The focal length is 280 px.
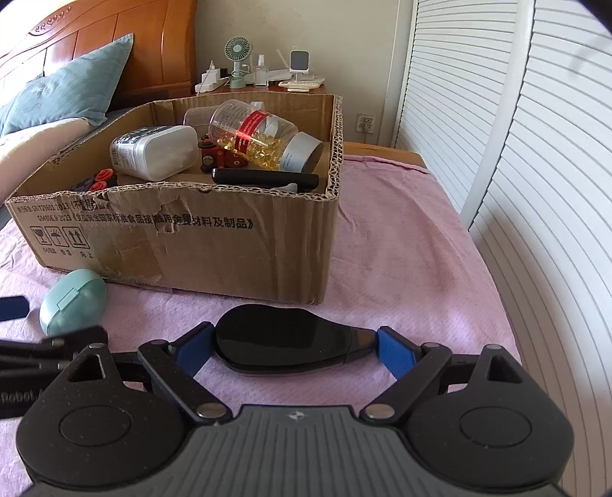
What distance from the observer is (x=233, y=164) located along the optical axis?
0.258 metres

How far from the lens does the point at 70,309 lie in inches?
5.39

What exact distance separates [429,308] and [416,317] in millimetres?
13

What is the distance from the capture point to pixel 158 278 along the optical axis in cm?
16.4

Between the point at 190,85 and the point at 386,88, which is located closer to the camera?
the point at 190,85

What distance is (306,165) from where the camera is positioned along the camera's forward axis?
0.206 meters

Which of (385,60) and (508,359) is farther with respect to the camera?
(385,60)

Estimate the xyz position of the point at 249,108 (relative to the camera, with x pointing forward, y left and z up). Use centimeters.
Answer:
(21.1, 3.8, 12.8)

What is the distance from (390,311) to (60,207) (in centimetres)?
21.8

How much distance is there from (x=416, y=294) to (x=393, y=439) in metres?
0.146

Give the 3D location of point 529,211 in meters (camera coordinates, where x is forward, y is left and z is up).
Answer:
(0.318, -0.353, 0.076)

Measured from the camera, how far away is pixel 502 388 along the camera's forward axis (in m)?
0.055

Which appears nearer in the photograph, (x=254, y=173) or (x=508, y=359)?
(x=508, y=359)

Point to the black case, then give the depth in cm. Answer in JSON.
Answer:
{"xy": [283, 344], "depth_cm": 12.6}

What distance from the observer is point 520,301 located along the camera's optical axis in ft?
1.096

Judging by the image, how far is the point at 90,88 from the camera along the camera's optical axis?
2.175ft

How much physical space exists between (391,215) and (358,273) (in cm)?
8.2

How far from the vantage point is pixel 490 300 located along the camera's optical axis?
0.174 meters
